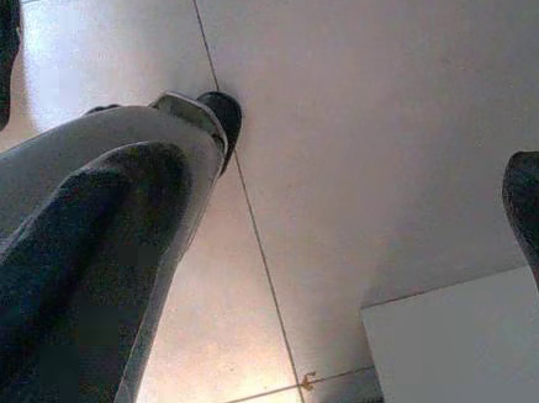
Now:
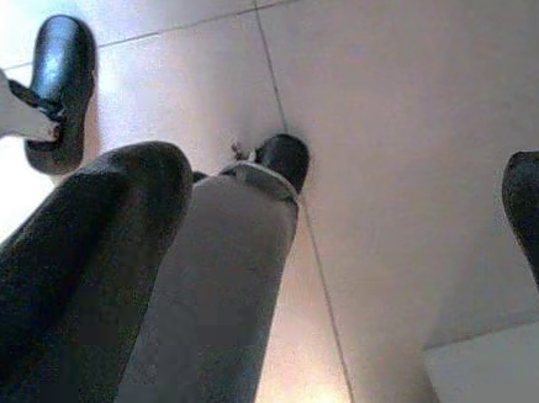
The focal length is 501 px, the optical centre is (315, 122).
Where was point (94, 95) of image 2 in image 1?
[19, 53]
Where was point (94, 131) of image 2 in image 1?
[20, 89]
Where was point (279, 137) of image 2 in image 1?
[210, 95]
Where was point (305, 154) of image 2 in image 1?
[237, 113]
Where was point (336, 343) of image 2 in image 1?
[274, 303]
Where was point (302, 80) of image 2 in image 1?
[234, 36]
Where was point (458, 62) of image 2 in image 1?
[392, 17]
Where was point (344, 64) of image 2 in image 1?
[276, 20]
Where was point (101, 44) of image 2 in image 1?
[26, 0]
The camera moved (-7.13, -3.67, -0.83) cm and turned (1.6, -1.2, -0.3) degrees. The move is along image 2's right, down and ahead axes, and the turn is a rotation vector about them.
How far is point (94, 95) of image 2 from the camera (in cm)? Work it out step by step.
Same point in image 1: (19, 53)
Lens distortion: small
Corrected for the turn = (19, 53) rotated by (-1.6, 1.2, 0.3) degrees = (34, 66)
Parallax in x = 34 - 94 = -60 px
Pixels from centre = 34 - 315 = -281 px
Depth = (focal length * move right - pixels from centre * move ahead) / parallax = (501 * (-7.13) - (-281) * (-0.83)) / (-60) = (-3572.13 - 233.23) / (-60) = -3805.36 / (-60) = 63.4 cm
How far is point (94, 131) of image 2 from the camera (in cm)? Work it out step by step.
Same point in image 1: (20, 89)
Lens distortion: small
Corrected for the turn = (20, 89) rotated by (-1.6, 1.2, 0.3) degrees = (35, 102)
Parallax in x = 35 - 94 = -59 px
Pixels from centre = 35 - 315 = -280 px
Depth = (focal length * move right - pixels from centre * move ahead) / parallax = (501 * (-7.13) - (-280) * (-0.83)) / (-59) = (-3572.13 - 232.4) / (-59) = -3804.53 / (-59) = 64.5 cm
